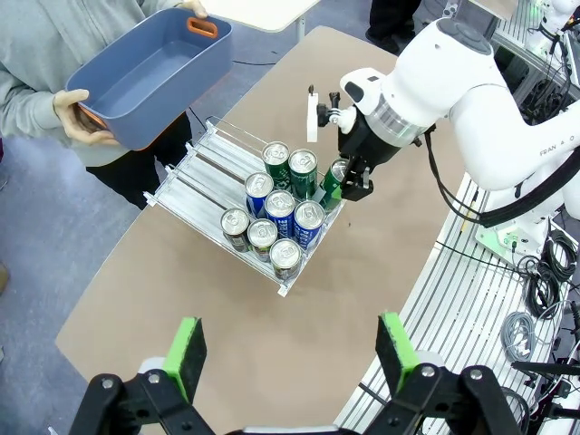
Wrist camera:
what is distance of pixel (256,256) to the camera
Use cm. From the lens, pixel (256,256) is about 64.8 cm away.
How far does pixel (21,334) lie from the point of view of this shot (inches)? Pixel (21,334) has a depth from the camera of 53.3 in.
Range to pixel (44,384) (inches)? The camera is separated from pixel (44,384) by 49.8 in.
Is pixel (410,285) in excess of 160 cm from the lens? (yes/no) no
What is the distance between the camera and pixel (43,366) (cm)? Pixel (43,366) has a depth from the camera of 130.2 cm.
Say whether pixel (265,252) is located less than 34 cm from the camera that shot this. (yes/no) no
